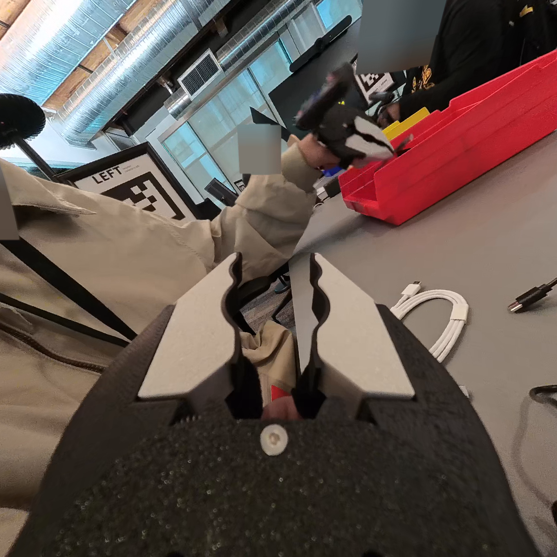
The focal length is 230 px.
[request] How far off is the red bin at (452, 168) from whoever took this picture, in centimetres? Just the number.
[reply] 36.8
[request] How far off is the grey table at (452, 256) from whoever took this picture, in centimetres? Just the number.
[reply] 26.9
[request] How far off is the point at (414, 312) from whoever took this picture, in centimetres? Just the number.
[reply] 23.5
